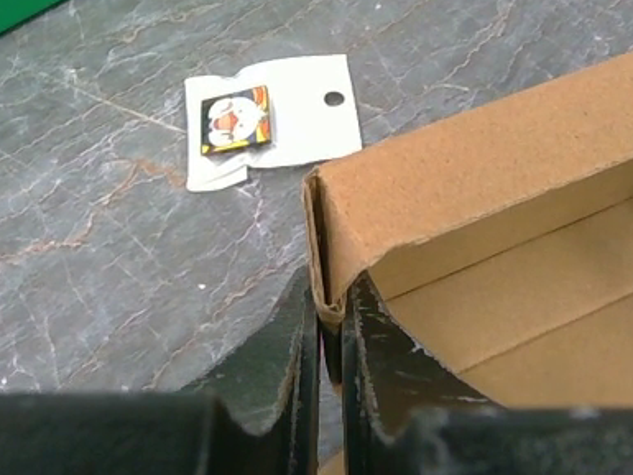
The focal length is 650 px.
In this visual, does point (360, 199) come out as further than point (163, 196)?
No

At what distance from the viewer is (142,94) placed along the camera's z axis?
26.0 cm

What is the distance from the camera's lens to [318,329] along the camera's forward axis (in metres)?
0.111

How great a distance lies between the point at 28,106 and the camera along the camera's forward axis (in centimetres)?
26.6

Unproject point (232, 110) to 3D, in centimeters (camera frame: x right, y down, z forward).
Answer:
(-3.1, -4.7, 23.7)

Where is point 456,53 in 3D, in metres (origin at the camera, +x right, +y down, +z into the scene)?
(0.055, -0.072, 0.248)

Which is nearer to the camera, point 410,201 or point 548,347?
point 410,201

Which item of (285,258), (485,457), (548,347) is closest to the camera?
(485,457)

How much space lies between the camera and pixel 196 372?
20.4 cm

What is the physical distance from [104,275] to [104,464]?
20.1 centimetres

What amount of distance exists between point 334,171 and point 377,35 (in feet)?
0.525

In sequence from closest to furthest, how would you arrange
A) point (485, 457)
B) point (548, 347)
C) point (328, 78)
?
point (485, 457) < point (548, 347) < point (328, 78)

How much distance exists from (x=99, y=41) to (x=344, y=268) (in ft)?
0.693

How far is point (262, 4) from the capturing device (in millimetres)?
274

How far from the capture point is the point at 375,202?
11.0 cm

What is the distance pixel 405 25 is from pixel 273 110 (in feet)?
0.225

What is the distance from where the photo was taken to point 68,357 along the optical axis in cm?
21.2

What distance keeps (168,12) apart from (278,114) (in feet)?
0.282

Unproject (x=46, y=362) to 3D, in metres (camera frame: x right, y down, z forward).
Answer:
(-0.086, 0.040, 0.212)

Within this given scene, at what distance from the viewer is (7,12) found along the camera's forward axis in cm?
27.7

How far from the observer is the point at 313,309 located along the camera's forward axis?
11.7 cm

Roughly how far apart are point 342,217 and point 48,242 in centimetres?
15.9
